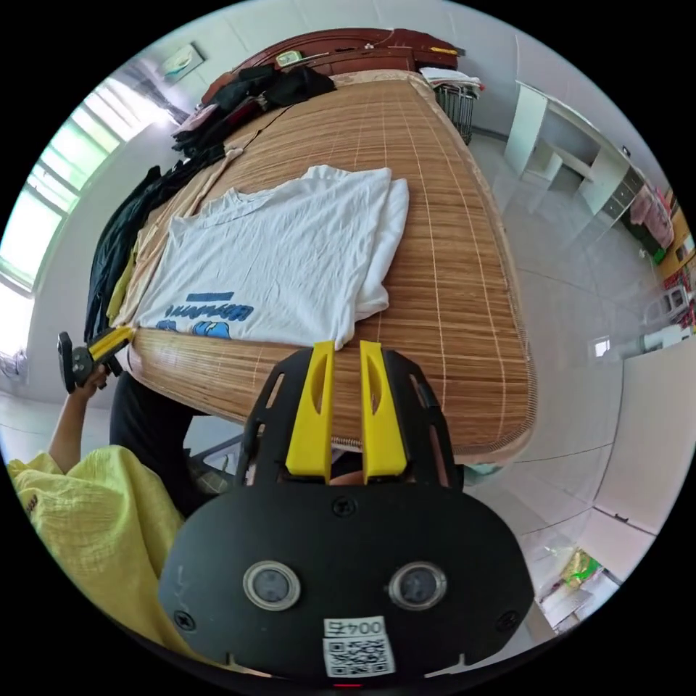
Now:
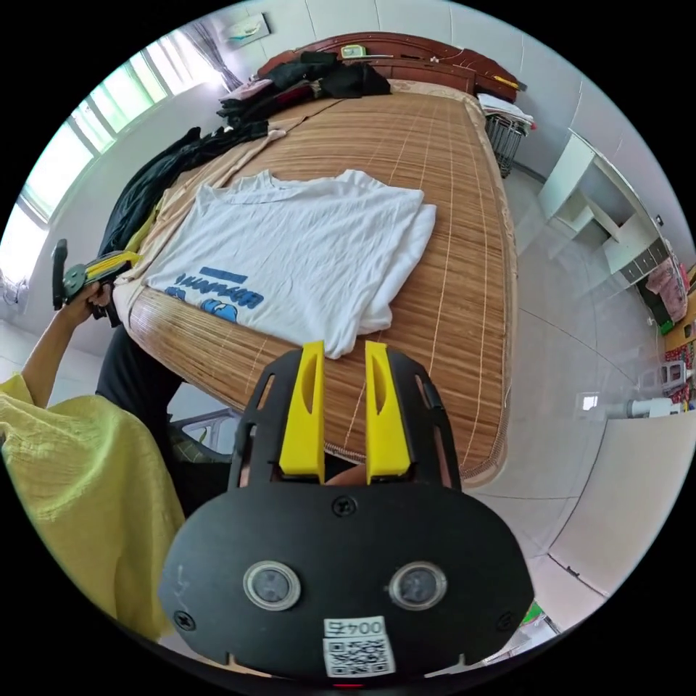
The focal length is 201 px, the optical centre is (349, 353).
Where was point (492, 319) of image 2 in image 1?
[491, 276]
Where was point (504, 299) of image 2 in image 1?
[498, 254]
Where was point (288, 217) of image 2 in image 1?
[262, 226]
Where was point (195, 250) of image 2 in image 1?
[178, 280]
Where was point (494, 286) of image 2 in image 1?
[484, 243]
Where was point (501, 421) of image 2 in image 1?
[529, 375]
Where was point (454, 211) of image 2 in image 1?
[426, 181]
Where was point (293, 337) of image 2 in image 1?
[290, 338]
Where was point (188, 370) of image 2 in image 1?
[194, 397]
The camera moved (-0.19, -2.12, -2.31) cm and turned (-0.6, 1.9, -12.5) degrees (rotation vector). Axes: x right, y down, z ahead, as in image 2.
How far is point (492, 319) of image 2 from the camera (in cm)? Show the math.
Match in image 1: (491, 276)
Lens distortion: too large to triangulate
Depth by eye: about 34.2 cm
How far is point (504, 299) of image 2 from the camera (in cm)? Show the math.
Match in image 1: (498, 254)
Lens distortion: too large to triangulate
Depth by eye: about 34.8 cm
